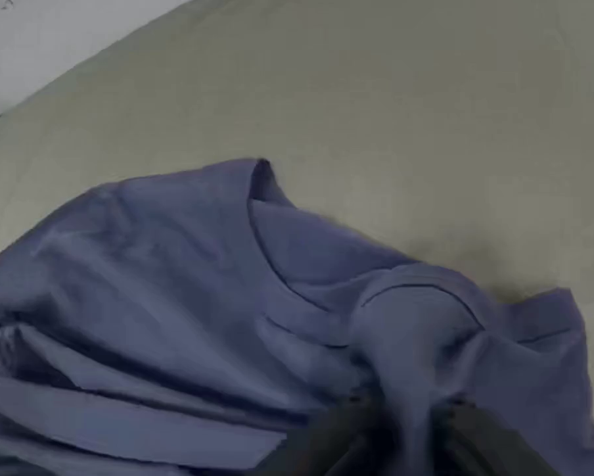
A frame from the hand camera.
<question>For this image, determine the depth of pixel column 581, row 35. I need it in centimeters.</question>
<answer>In camera coordinates, pixel column 581, row 35 has a depth of 20.8 centimeters.</answer>
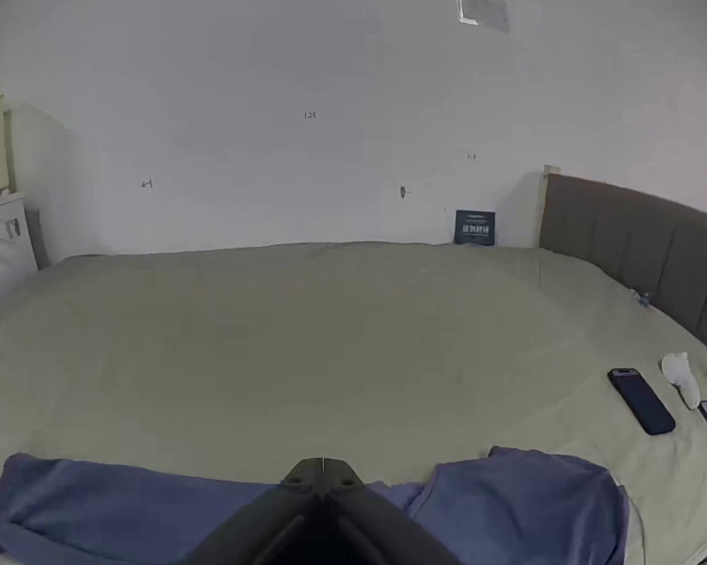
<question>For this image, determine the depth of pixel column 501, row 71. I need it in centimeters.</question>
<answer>In camera coordinates, pixel column 501, row 71 has a depth of 108.6 centimeters.</answer>
